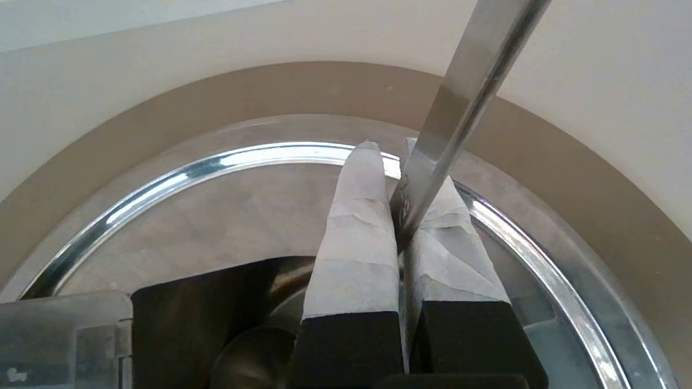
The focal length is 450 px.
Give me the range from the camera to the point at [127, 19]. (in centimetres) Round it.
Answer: 21 centimetres
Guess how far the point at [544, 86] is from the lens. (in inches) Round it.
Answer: 7 inches
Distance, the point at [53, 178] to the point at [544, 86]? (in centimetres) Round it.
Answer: 20 centimetres
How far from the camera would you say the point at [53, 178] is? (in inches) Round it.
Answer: 7 inches
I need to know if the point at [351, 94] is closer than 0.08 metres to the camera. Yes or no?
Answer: no
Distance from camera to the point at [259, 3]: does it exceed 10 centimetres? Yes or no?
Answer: yes
